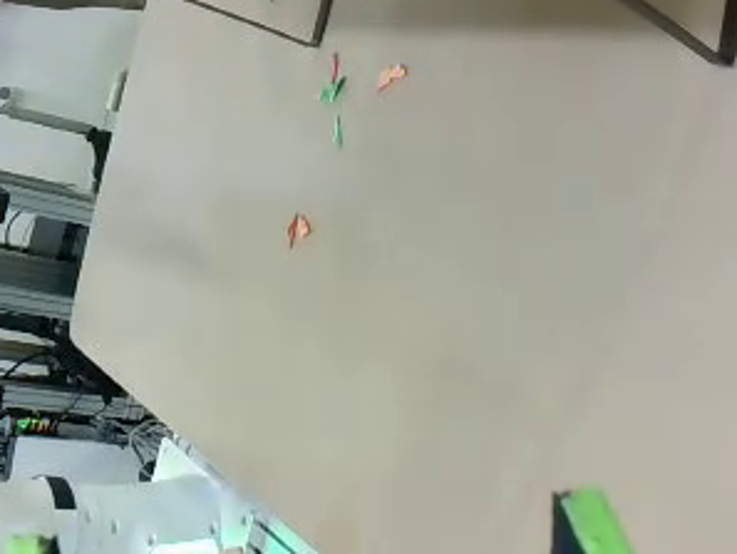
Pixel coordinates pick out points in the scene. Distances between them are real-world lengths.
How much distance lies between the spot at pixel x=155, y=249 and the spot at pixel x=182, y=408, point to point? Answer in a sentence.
In the real scene, the spot at pixel x=155, y=249 and the spot at pixel x=182, y=408 are separated by 23.9 cm, point to point.
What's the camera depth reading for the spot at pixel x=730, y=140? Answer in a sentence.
The z-distance from the camera to the spot at pixel x=730, y=140 is 48.9 cm.
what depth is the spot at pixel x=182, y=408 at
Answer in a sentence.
Relative to the camera, the spot at pixel x=182, y=408 sits at a depth of 108.2 cm.
